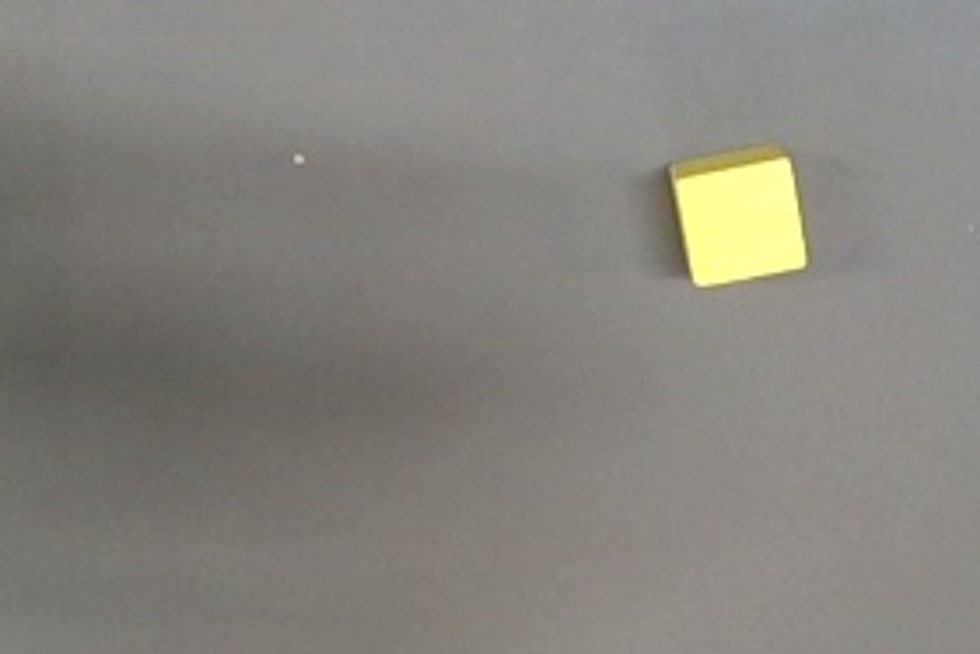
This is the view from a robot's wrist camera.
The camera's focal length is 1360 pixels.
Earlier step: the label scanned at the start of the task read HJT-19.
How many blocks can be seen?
Just one.

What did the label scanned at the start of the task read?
HJT-19

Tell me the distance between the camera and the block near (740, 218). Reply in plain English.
The depth of the block near (740, 218) is 577 mm.

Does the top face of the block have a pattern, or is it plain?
The top face is plain, with no pattern on it.

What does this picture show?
A yellow block sits on a plain grey surface, with a tiny pale speck off to its left.

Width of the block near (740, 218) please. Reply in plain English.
The span of the block near (740, 218) from edge to edge is 52 mm.

